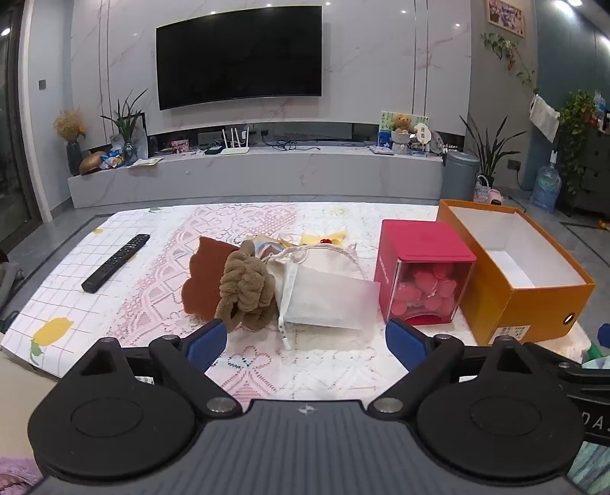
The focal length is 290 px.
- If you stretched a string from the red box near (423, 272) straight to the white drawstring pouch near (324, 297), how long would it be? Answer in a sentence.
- The direct distance between the red box and the white drawstring pouch works out to 135 millimetres.
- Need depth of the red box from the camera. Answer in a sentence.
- The red box lies at roughly 351 millimetres from the camera.
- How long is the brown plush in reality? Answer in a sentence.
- The span of the brown plush along its longest direction is 122 millimetres.
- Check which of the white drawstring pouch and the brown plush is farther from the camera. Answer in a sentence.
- For the white drawstring pouch versus the brown plush, the deeper object is the white drawstring pouch.
